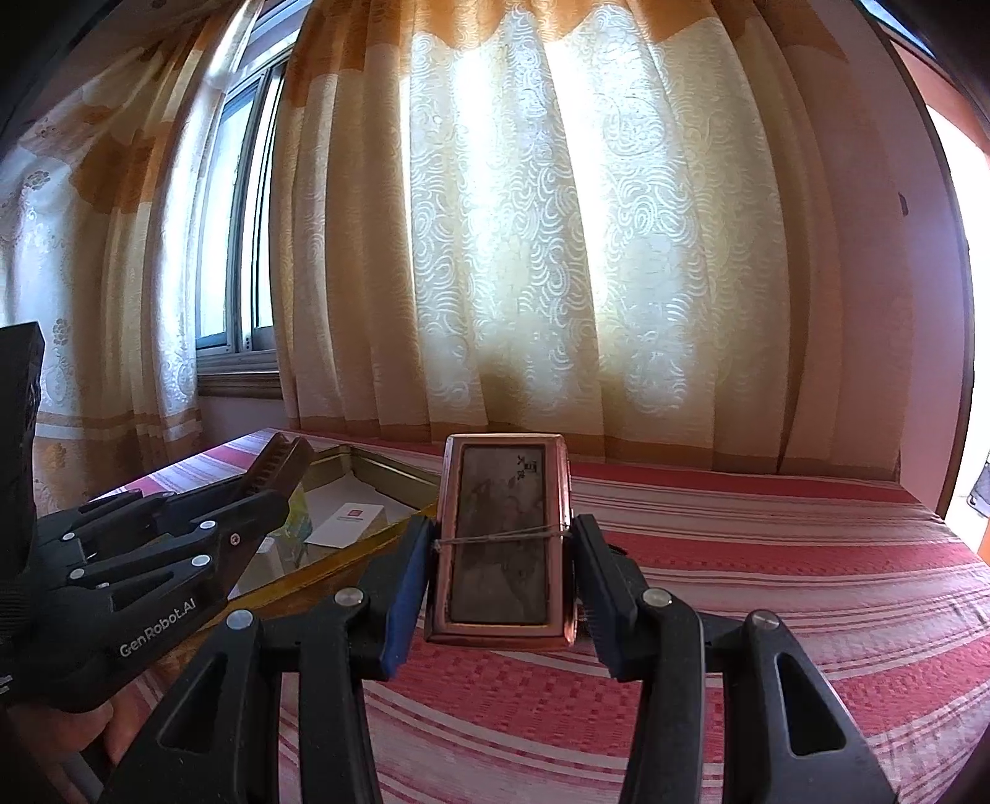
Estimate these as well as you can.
(1) In the real world, how wide is the copper-framed rectangular box located at (558, 632)?
Solution: 1.5 inches
(2) Could you work out the distance between the red-and-white striped woven bedspread located at (771, 548) and the copper-framed rectangular box located at (558, 632)?
Solution: 12.0 inches
(3) Give the depth of the red-and-white striped woven bedspread relative to the camera.
Solution: 10.8 inches
